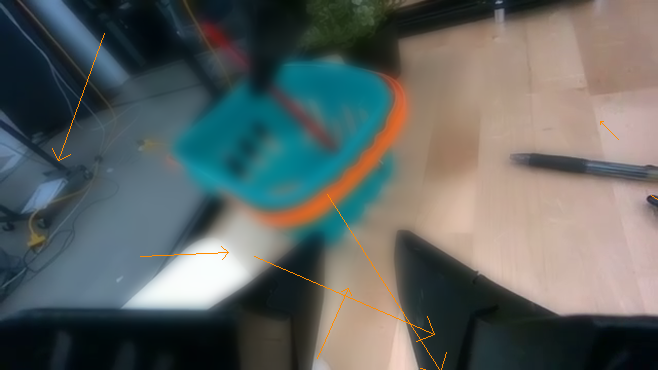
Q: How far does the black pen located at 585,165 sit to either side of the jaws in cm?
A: 18.5 centimeters to the right.
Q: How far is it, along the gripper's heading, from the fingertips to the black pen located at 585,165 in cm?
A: ~15.0 centimeters.
